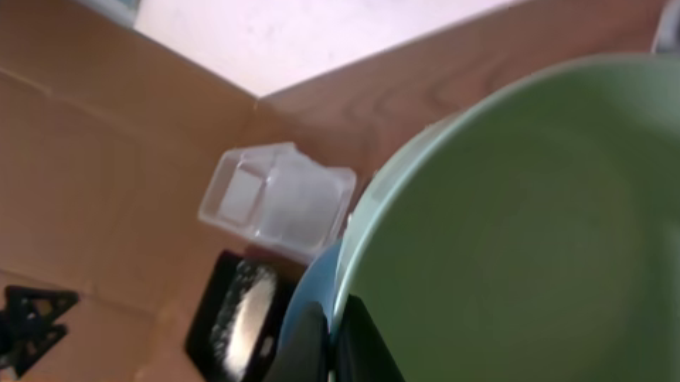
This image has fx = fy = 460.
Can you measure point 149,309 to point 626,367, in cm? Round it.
113
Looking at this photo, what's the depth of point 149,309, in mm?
1109
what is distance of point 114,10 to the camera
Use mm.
1028
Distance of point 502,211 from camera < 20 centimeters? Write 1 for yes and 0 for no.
1
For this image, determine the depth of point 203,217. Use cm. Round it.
80
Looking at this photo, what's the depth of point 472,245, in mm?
141
